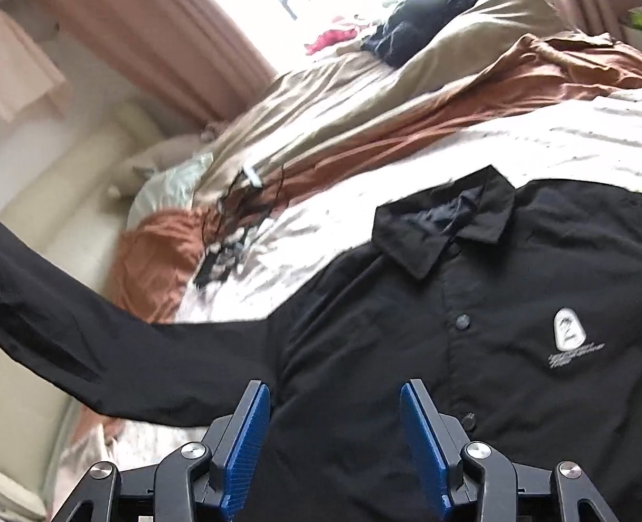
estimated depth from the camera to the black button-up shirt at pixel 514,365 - 8.0in
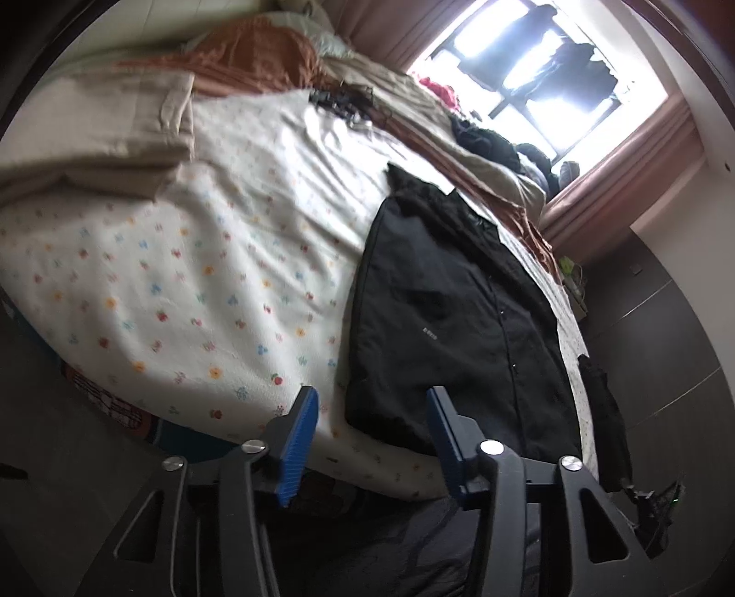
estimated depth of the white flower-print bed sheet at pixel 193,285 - 6.3in
